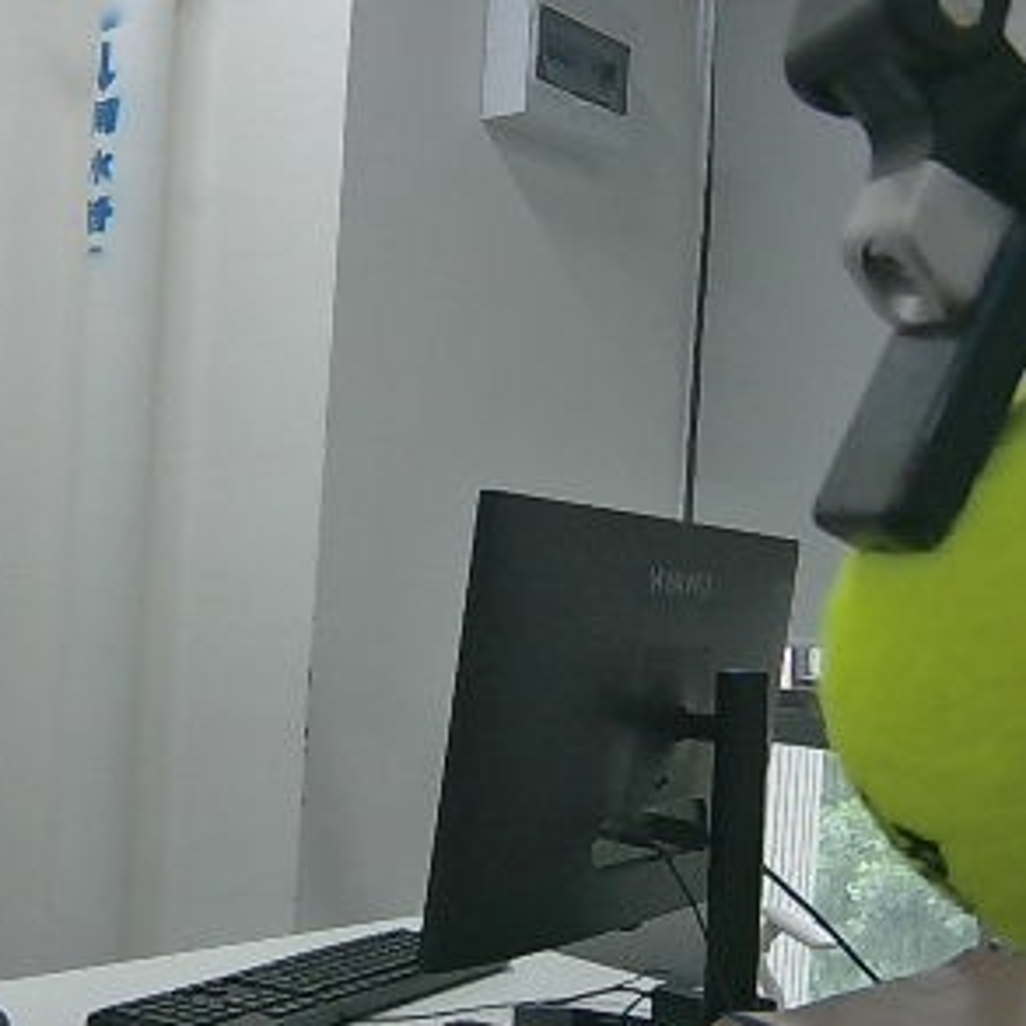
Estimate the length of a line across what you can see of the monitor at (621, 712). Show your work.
True size ≈ 31.6 cm
Edge pixels: (591, 935), (648, 515)
Size in pixels = √((648 - 591)² + (935 - 515)²) = 424 px
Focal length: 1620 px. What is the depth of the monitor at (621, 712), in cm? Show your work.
Depth = focal length × true size / size in pixels = 1620 × 31.6 / 424 = 120.7 cm
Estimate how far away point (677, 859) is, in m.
1.300
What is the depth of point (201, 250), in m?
2.557
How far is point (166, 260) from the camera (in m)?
2.591
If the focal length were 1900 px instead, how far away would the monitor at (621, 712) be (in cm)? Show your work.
Depth = focal length × true size / size in pixels = 1900 × 31.6 / 424 = 141.6 cm
